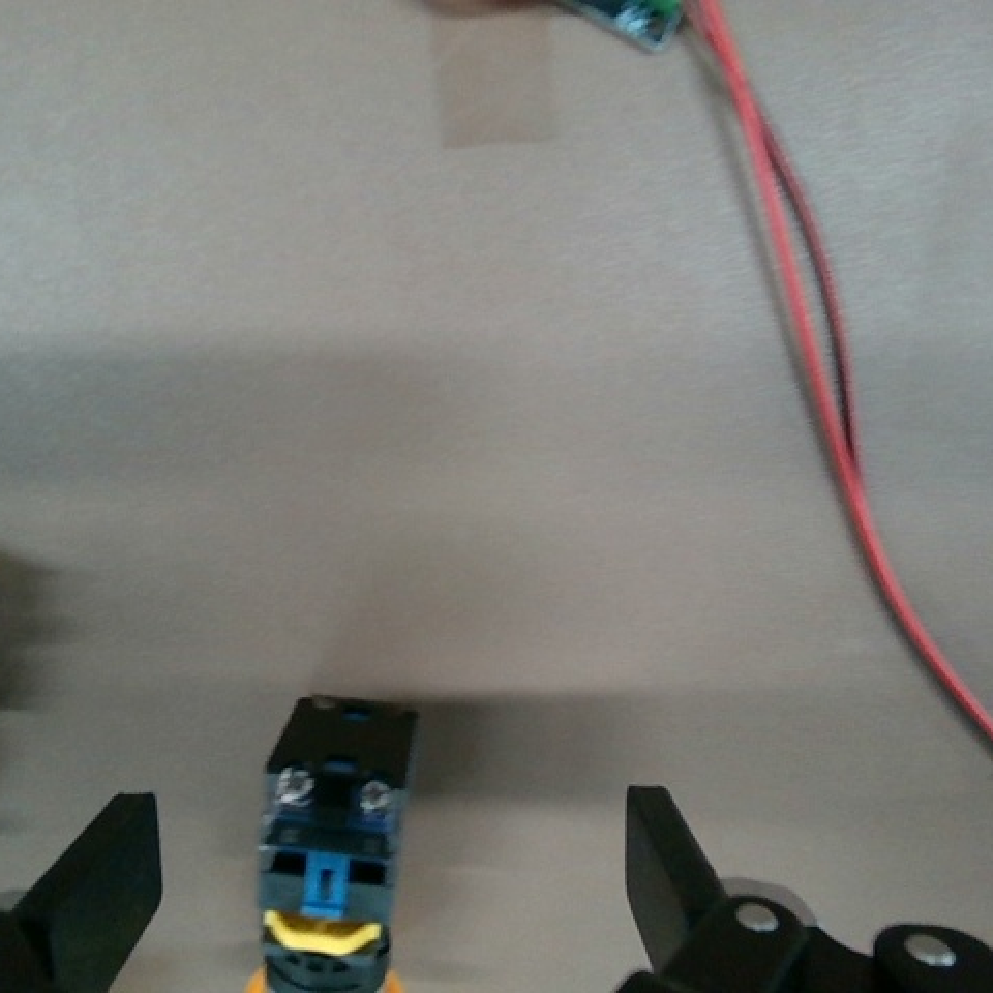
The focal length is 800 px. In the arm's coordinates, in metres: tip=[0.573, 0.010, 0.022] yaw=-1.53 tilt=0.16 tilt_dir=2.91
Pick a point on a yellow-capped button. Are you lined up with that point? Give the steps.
Yellow-capped button: at (334, 818)
Spot straight below the gripper: (396, 808)
Offset right in the picture ≈ -0.013 m
Offset up in the picture ≈ -0.002 m
Picture right, in the arm's axes = (cos(yaw), sin(yaw)) = (cos(-1.53), sin(-1.53)) = (0.041, -0.999)
Picture up, in the arm's axes = (-sin(yaw), cos(yaw)) = (0.999, 0.041)
Move = offset right × picture right + offset up × picture up = -0.013 × (0.041, -0.999) + (-0.002) × (0.999, 0.041) = (-0.003, 0.013) m
New position = tip + move = (0.573, 0.010) + (-0.003, 0.013) = (0.570, 0.023) m
Length of the move = √((-0.003)² + 0.013²) = 0.013 m
Lined up (within 0.02 m)? 0.013 < 0.02, so yes
